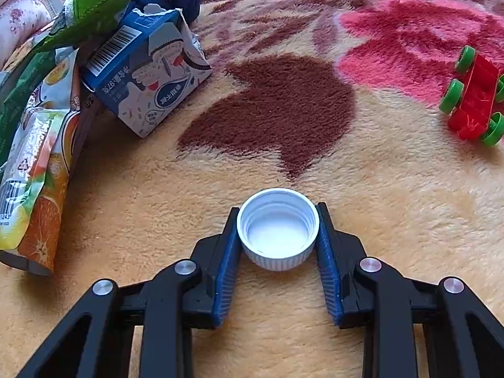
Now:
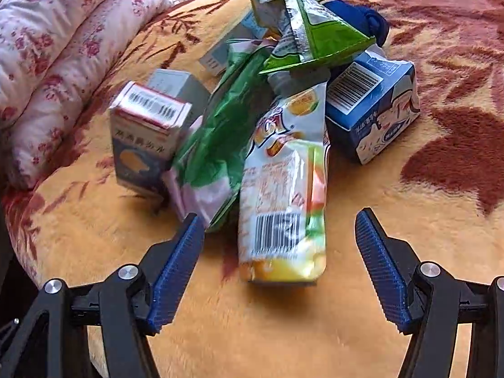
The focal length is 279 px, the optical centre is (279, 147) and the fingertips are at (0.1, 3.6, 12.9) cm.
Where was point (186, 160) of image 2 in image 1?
out of view
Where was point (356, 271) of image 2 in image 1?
[111, 259]
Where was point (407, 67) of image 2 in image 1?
[170, 15]
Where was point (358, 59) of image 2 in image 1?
[127, 21]
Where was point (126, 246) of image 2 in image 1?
out of view
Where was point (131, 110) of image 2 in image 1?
out of view
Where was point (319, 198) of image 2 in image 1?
[43, 163]
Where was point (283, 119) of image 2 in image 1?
[41, 91]
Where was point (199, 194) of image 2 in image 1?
out of view
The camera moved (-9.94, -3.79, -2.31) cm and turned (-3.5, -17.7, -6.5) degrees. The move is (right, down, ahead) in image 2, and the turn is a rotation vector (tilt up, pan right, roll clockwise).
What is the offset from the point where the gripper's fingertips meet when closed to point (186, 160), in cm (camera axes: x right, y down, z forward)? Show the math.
In image 1: out of view, so can't triangulate
Depth by eye: about 18.3 cm
Right of the camera: about -6.3 cm
Down from the camera: about 0.8 cm
From the fingertips = (right, down, depth) - fingertips = (-6.3, 0.8, 18.3) - (0.1, 3.6, 12.9) = (-6.4, -2.8, 5.4) cm
If I closed now, would that point be between the fingertips? no
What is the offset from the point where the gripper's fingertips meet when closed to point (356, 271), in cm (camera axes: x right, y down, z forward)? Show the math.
In image 1: (111, 259)
Lens distortion: too large to triangulate
Depth by eye: about 16.1 cm
Right of the camera: about 4.9 cm
Down from the camera: about 7.9 cm
From the fingertips = (right, down, depth) - fingertips = (4.9, 7.9, 16.1) - (0.1, 3.6, 12.9) = (4.8, 4.3, 3.2) cm
If I closed now, would that point be between the fingertips? no
